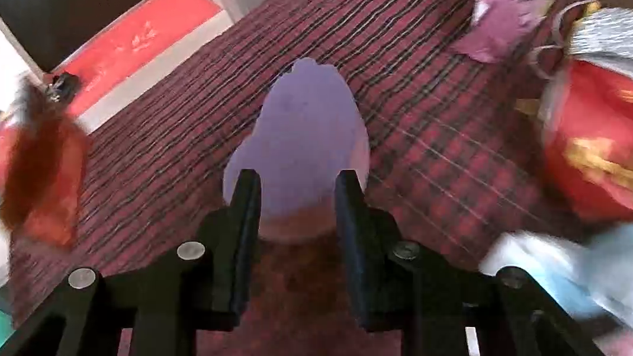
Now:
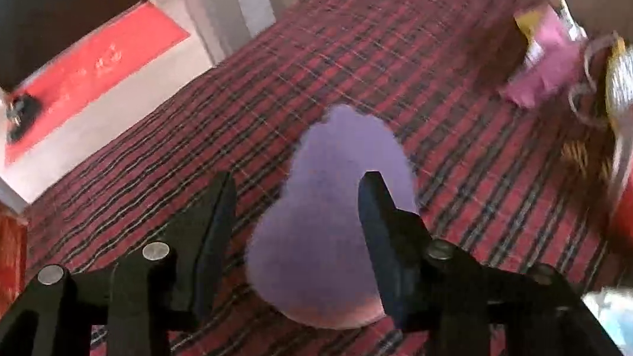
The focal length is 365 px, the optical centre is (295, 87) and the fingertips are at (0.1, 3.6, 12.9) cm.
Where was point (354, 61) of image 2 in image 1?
[336, 24]
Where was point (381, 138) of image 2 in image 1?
[332, 86]
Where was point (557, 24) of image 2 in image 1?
out of view
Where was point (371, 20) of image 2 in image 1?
out of view
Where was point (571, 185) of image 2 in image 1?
[519, 136]
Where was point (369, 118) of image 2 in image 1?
[327, 67]
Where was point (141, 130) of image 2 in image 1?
[156, 92]
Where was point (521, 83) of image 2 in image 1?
[474, 39]
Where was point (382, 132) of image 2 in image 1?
[338, 80]
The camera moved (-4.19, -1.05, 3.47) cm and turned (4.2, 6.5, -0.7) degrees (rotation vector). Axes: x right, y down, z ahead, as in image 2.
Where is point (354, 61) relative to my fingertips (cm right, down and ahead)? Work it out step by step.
In image 1: (336, 24)
Lens distortion: small
Corrected for the turn = (336, 24) rotated by (-4.2, -6.5, 0.7) degrees = (295, 52)
Shift in x = 295 - 354 = -59 px
Pixels from centre = 295 - 295 = 0 px
Depth = (focal length * move right - pixels from centre * move ahead) / shift = (365 * (-4.19) - 0 * 3.47) / (-59) = (-1529.35 - 0) / (-59) = -1529.35 / (-59) = 25.9 cm
Right of the camera = (x - centre x) * depth / focal length = (354 - 295) * 25.9 / 365 = 4.2 cm
Down from the camera = (y - centre y) * depth / focal length = (61 - 87) * 25.9 / 365 = -1.8 cm
Offset = (right, down, depth) - fingertips = (4.2, -1.8, 25.9) - (0.1, 3.6, 12.9) = (4.1, -5.4, 13.0) cm
Is that point where the fingertips would close? no
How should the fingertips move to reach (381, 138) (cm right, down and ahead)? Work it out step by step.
In image 1: (332, 86)
Lens distortion: small
Corrected for the turn = (332, 86) rotated by (-4.2, -6.5, 0.7) degrees = (290, 113)
Shift in x = 290 - 381 = -91 px
Pixels from centre = 290 - 295 = -5 px
Depth = (focal length * move right - pixels from centre * move ahead) / shift = (365 * (-4.19) - (-5) * 3.47) / (-91) = (-1529.35 - (-17.35)) / (-91) = -1512 / (-91) = 16.6 cm
Right of the camera = (x - centre x) * depth / focal length = (381 - 295) * 16.6 / 365 = 3.9 cm
Down from the camera = (y - centre y) * depth / focal length = (138 - 87) * 16.6 / 365 = 2.3 cm
Offset = (right, down, depth) - fingertips = (3.9, 2.3, 16.6) - (0.1, 3.6, 12.9) = (3.8, -1.3, 3.7) cm
Is that point where the fingertips would close? no
